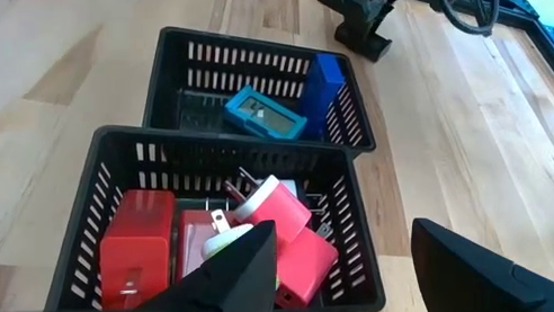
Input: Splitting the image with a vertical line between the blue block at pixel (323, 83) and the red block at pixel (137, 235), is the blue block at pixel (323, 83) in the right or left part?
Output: right
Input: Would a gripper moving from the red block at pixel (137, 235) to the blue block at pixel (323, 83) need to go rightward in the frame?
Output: yes
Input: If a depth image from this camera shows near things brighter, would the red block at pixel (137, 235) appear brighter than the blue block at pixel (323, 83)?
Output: yes
